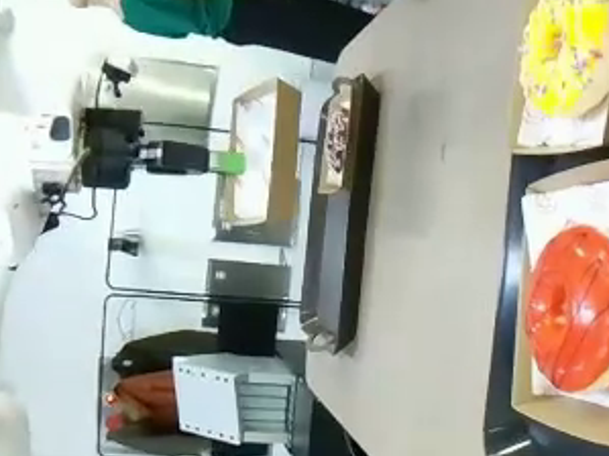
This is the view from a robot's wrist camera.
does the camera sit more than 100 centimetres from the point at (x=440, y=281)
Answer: No
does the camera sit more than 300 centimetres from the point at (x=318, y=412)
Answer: No
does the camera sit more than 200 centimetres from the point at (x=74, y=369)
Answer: Yes
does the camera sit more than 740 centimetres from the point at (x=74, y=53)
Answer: No
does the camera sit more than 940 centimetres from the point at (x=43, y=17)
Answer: No
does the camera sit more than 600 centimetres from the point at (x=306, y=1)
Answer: No
